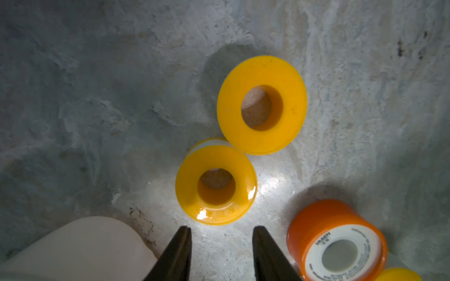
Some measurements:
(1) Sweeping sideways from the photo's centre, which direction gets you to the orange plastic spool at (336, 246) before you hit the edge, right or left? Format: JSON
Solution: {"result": "right"}
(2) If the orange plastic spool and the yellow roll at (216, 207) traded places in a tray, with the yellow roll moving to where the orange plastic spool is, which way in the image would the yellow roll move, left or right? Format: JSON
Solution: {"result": "right"}
